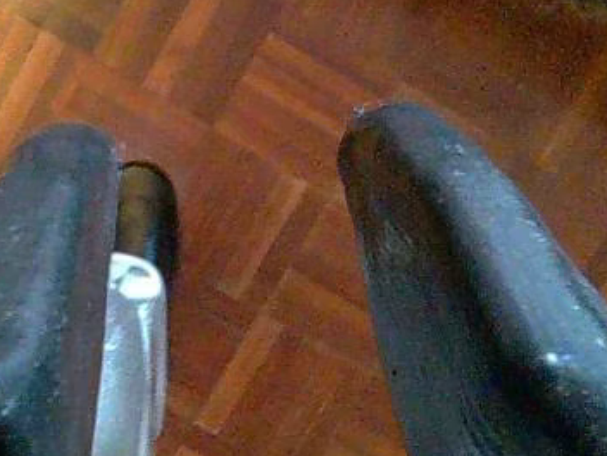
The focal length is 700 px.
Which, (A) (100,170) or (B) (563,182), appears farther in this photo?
(B) (563,182)

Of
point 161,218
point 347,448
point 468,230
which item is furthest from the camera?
point 347,448

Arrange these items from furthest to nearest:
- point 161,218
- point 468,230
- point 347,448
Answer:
1. point 347,448
2. point 161,218
3. point 468,230

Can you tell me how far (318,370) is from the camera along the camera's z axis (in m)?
0.708

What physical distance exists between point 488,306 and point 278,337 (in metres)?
0.644

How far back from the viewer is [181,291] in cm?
67.3

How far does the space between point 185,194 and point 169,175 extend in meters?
0.024

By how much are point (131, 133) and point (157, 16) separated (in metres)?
0.114

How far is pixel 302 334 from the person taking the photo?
0.700 m

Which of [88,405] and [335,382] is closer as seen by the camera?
[88,405]

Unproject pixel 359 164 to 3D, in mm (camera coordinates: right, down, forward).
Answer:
(7, -8, 92)

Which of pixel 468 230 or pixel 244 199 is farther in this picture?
pixel 244 199

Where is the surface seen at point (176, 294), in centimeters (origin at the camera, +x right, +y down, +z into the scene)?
(-12.7, 6.6, 67.2)

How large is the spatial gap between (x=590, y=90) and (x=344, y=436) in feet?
1.385

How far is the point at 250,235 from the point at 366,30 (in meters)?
0.227

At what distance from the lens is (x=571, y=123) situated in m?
0.704

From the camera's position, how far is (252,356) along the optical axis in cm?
69.3

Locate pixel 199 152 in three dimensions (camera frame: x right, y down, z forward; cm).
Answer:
(-10.3, -7.2, 65.7)

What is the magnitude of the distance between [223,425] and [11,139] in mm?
352

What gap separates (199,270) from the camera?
2.206ft

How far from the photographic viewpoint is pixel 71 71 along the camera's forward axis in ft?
2.052

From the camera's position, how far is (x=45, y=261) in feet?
0.200

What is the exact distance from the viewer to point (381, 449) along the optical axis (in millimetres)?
731
